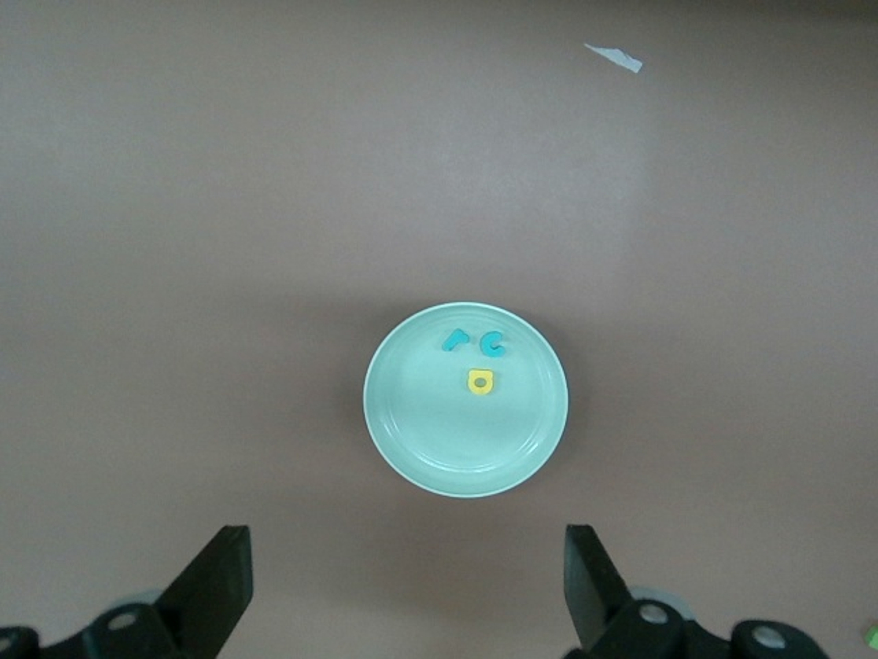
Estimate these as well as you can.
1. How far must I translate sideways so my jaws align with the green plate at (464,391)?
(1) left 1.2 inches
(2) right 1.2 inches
2
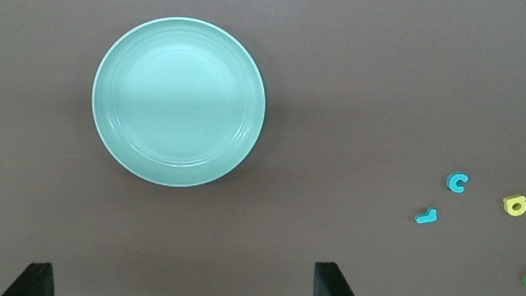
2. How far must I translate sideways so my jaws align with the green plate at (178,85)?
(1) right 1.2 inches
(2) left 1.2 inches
2
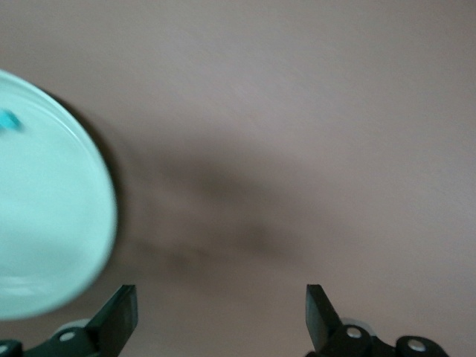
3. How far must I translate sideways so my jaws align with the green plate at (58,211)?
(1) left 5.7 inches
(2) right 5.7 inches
1
